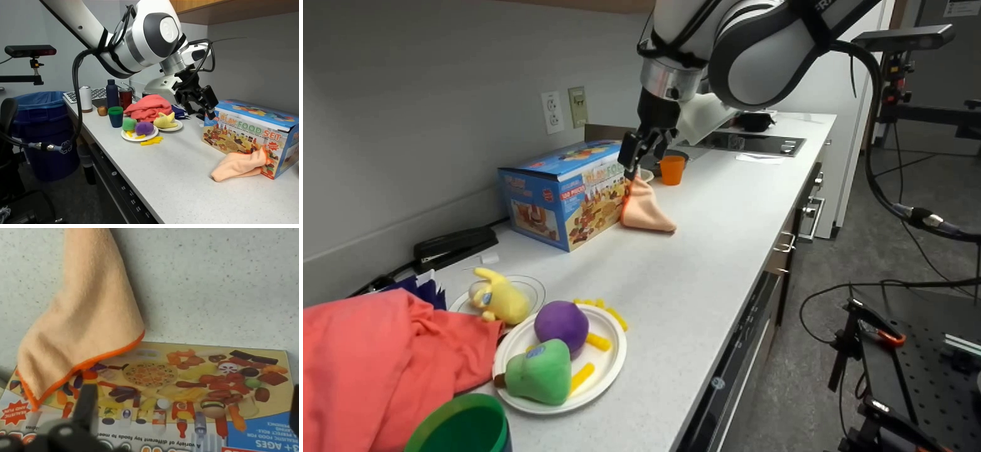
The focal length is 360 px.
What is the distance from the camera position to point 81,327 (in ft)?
1.061

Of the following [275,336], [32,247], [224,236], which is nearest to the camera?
[224,236]

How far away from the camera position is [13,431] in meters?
0.321

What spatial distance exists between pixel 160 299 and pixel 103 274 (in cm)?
7.3

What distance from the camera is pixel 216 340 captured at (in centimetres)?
37.8

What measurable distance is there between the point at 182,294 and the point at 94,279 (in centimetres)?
9.0

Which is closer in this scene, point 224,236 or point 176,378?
point 224,236

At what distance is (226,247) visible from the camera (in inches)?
12.03

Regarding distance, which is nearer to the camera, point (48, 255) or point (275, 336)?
point (48, 255)

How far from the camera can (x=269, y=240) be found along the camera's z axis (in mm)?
298

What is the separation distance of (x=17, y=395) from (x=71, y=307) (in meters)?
0.117

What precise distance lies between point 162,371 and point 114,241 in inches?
5.29

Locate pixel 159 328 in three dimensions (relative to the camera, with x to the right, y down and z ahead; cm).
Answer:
(1.0, -1.2, 37.6)

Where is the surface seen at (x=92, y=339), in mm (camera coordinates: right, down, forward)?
(-54, -1, 336)

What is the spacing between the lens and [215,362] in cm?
36.4

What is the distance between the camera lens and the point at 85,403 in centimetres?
13.4

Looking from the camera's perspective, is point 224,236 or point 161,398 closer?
point 224,236

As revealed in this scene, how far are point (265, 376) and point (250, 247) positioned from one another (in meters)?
0.123

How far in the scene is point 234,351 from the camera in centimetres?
37.4

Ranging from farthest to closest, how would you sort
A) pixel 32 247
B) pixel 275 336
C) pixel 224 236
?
pixel 275 336
pixel 32 247
pixel 224 236

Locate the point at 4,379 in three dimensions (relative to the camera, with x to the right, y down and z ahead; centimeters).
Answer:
(-19.7, 5.4, 47.1)

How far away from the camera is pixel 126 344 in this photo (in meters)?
0.340

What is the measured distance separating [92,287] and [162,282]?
7.1 centimetres
